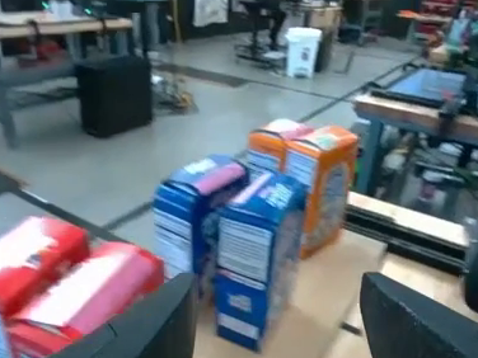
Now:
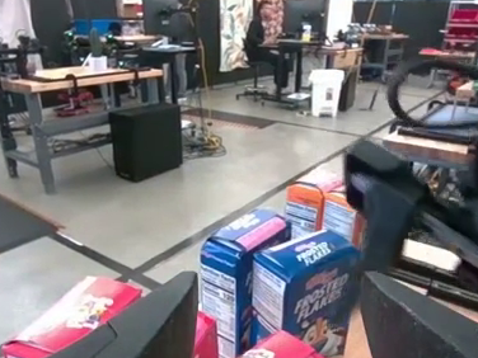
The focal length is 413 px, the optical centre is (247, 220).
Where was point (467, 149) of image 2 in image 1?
[437, 112]
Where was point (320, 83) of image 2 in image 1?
[297, 42]
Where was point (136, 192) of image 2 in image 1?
[104, 149]
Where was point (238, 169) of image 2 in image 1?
[210, 128]
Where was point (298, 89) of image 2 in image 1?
[274, 47]
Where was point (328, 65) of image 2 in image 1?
[306, 23]
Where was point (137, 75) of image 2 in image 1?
[105, 25]
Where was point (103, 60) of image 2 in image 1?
[68, 6]
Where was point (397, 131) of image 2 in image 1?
[369, 92]
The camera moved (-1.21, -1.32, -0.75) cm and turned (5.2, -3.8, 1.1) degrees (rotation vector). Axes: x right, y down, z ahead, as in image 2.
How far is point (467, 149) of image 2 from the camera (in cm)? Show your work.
In image 1: (437, 112)
Lens distortion: small
With the camera's turn undone = (437, 112) rotated by (-5.2, 3.8, -1.1) degrees = (465, 144)
Shift in y = 144 - 149 = -5 px, too small to triangulate
Depth by eye ≈ 158.6 cm
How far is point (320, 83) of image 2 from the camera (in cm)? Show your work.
In image 1: (297, 42)
Lens distortion: small
With the camera's turn undone = (297, 42) rotated by (-5.2, 3.8, -1.1) degrees = (320, 82)
Shift in y = 82 - 83 = -1 px, too small to triangulate
Depth by eye ≈ 582.8 cm
